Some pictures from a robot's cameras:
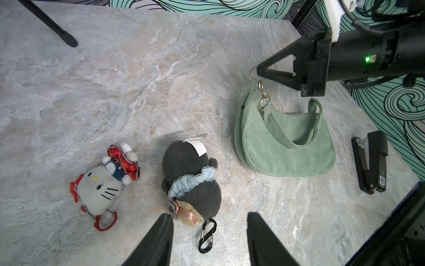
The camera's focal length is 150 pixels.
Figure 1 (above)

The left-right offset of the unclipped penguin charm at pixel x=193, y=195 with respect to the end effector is 2 centimeters to the left.
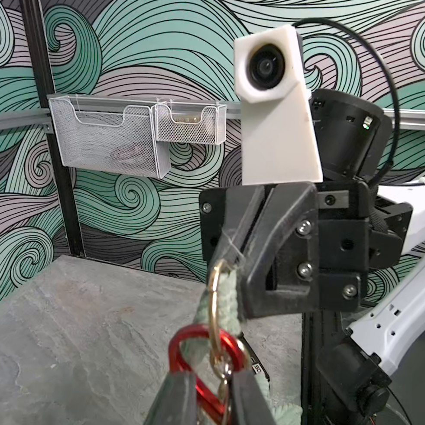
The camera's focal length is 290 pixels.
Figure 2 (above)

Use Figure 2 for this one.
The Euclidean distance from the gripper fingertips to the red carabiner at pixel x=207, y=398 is 1 centimeter.
